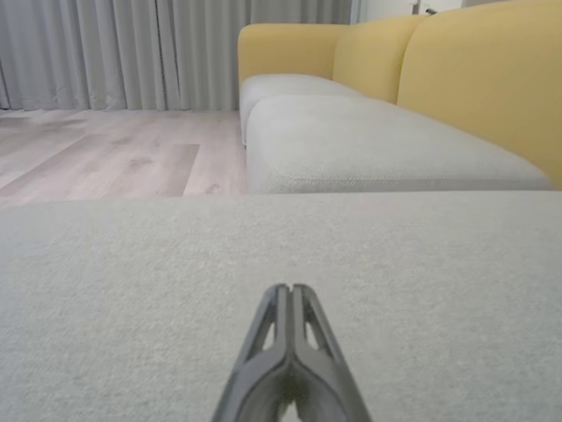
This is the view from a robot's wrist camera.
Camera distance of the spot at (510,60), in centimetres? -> ~100.2 centimetres
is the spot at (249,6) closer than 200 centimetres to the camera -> no
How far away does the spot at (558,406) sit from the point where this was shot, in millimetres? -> ~190 millimetres
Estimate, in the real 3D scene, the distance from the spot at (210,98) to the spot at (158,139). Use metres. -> ~1.272 metres
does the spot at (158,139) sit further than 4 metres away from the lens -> no
